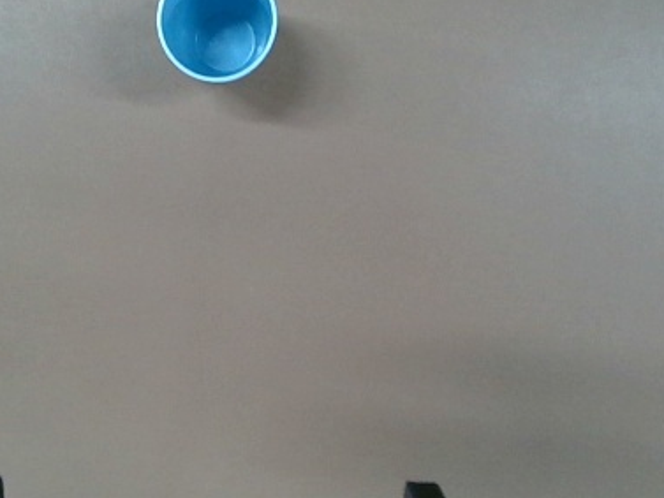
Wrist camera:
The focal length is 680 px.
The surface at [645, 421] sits 616 millimetres from the camera.
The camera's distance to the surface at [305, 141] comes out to 552 millimetres.
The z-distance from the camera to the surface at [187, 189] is 550 millimetres.
